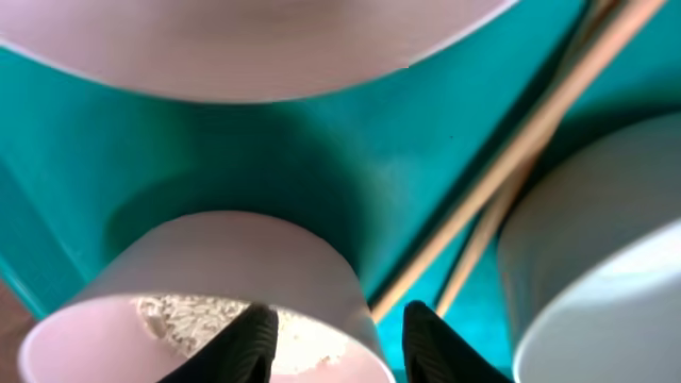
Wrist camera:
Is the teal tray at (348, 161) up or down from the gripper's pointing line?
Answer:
Up.
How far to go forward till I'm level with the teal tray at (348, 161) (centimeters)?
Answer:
3.5 cm.
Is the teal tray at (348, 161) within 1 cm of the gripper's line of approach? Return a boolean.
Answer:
False
